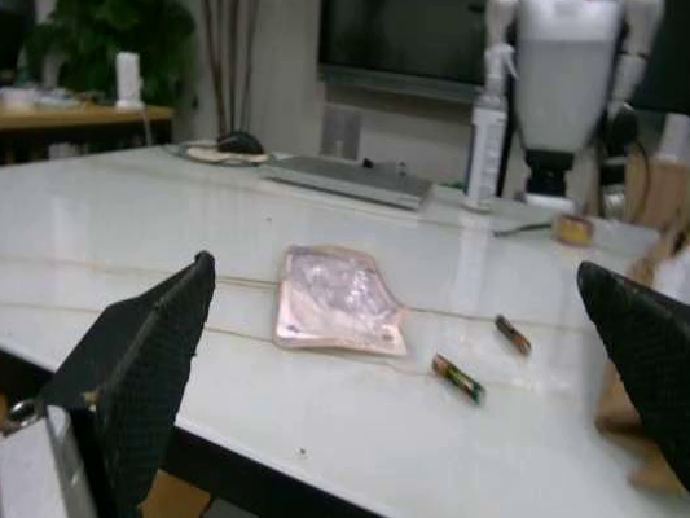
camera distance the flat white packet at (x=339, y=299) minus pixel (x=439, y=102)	-2029 millimetres
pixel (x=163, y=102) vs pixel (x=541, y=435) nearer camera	pixel (x=541, y=435)
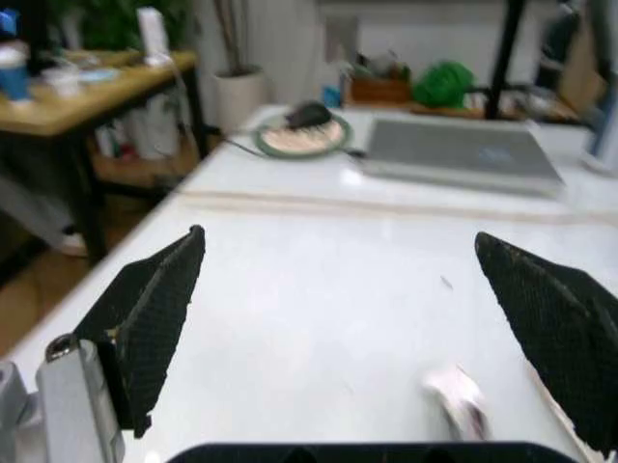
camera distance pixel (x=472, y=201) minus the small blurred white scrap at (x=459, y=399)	204 millimetres
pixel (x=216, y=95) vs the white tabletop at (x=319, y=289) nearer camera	the white tabletop at (x=319, y=289)
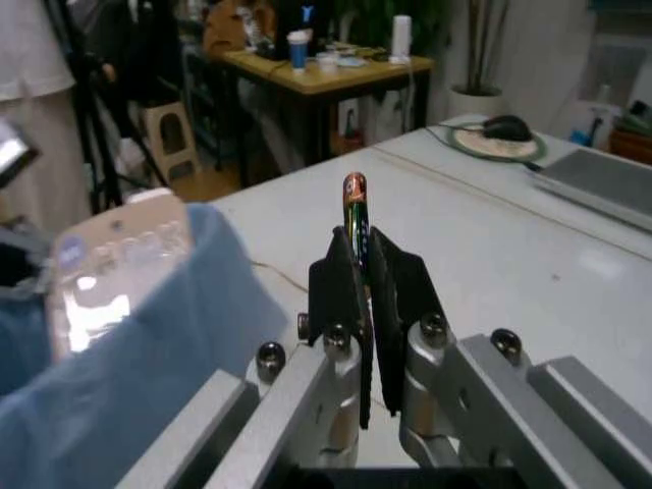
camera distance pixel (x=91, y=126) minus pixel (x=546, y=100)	-1144 millimetres
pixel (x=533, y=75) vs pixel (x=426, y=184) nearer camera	pixel (x=426, y=184)
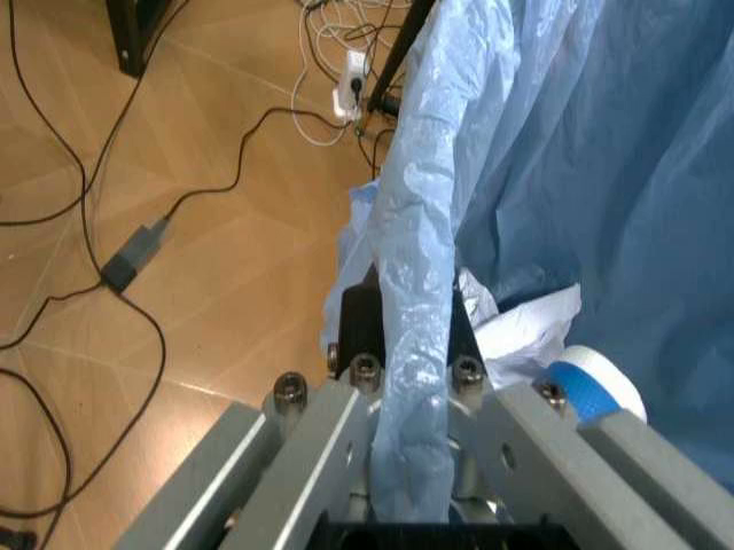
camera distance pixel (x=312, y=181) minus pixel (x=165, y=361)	297 millimetres
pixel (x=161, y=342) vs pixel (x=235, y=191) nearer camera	pixel (x=161, y=342)
